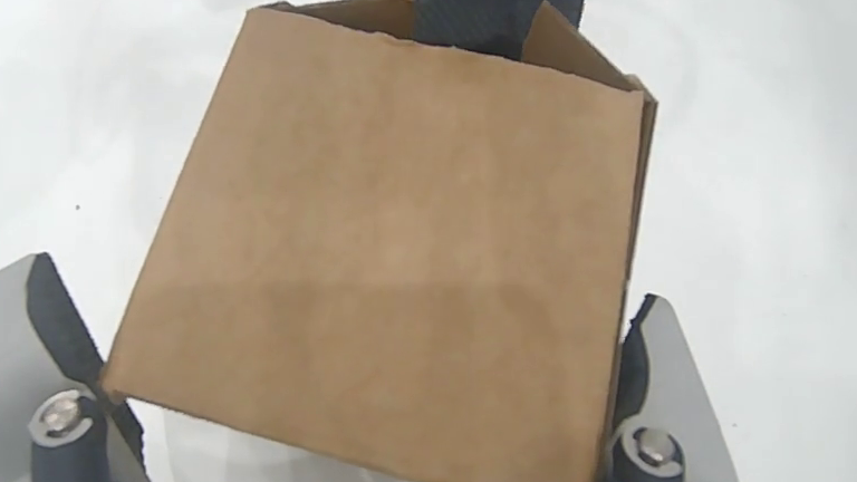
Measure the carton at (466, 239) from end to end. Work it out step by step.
True span ~ 8.3 cm
Opposite edges: (187, 157), (627, 287)
Span in pixels = sqrt((627 - 187)**2 + (287 - 157)**2) = 459 px
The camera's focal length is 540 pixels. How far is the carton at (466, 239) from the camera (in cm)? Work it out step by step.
Distance from the camera = focal length * true span / span in pixels = 540 * 8.3 / 459 = 9.8 cm
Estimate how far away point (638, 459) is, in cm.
7.8
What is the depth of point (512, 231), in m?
0.092
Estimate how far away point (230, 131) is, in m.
0.102
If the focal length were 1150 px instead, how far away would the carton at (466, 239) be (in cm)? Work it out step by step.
Distance from the camera = focal length * true span / span in pixels = 1150 * 8.3 / 459 = 20.8 cm
